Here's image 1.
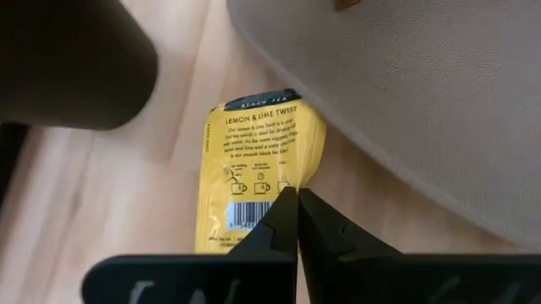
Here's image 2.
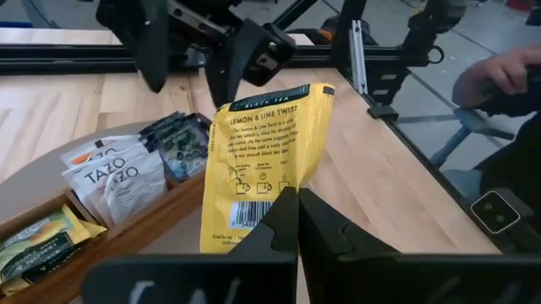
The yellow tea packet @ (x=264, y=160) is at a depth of 12.1 cm.
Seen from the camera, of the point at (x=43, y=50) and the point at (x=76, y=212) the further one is the point at (x=43, y=50).
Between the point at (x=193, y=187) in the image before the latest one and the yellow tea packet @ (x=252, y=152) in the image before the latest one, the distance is 5.8 cm.
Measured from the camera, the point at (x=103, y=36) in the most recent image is 56.0 cm away.
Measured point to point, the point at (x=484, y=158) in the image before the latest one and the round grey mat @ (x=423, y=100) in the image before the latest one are 4.0 cm apart.
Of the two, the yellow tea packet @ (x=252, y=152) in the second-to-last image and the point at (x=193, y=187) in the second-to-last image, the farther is the point at (x=193, y=187) in the second-to-last image.
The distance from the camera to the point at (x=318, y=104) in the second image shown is 11.9 cm.
